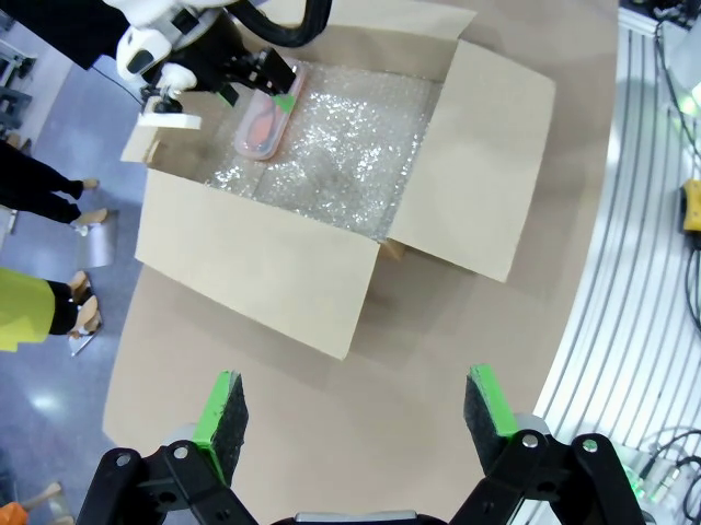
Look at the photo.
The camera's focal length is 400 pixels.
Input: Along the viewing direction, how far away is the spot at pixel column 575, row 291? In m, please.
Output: Maybe 0.401 meters.
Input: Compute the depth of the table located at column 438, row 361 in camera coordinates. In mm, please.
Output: Close to 438 millimeters.
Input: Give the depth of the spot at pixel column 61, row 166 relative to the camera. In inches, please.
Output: About 85.2 inches from the camera.
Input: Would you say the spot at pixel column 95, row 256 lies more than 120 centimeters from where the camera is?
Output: Yes
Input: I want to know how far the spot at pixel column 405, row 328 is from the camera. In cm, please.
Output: 45.5 centimeters or so.
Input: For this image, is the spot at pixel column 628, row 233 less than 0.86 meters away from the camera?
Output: Yes
